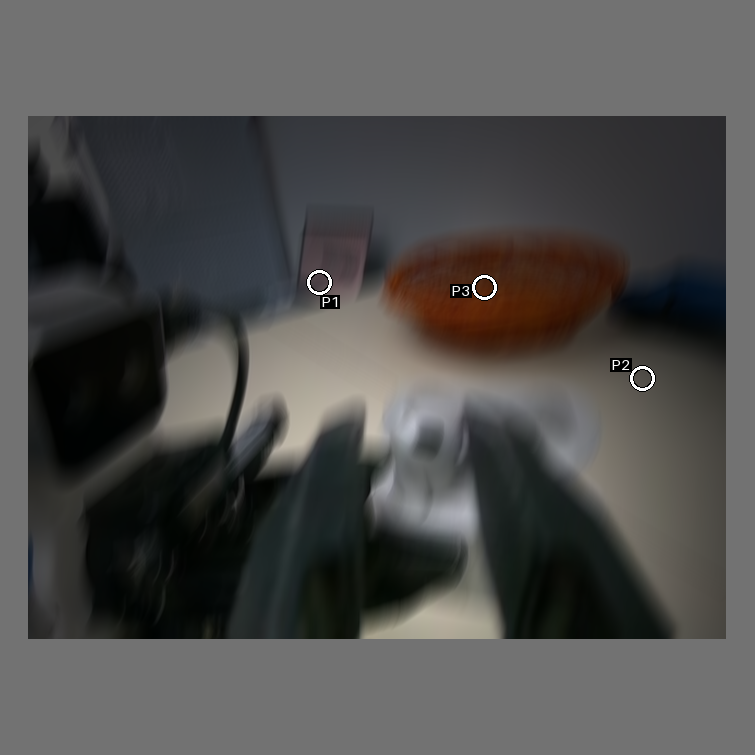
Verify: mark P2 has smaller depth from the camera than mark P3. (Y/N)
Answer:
Y.
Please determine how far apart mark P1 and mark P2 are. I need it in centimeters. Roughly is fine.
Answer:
~82 cm.
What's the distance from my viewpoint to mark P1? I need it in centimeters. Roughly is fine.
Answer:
~108 cm.
